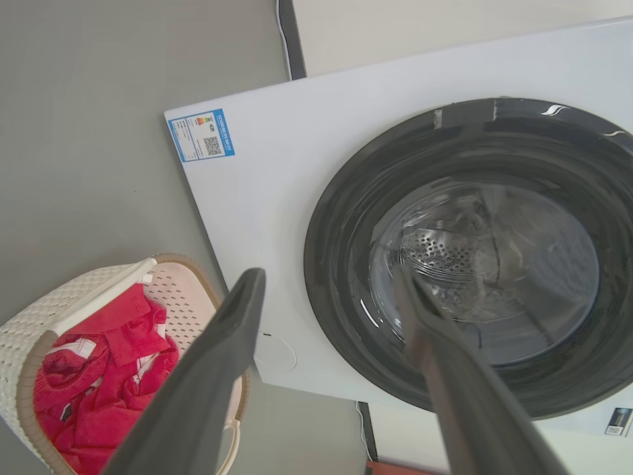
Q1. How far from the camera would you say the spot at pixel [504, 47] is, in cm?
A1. 33.2

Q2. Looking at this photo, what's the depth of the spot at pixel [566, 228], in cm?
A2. 38.1

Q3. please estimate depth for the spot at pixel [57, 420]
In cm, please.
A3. 34.4

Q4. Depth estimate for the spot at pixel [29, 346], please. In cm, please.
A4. 25.5

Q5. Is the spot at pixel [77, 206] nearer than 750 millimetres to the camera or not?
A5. yes

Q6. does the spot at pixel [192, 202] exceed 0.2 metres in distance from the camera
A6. yes

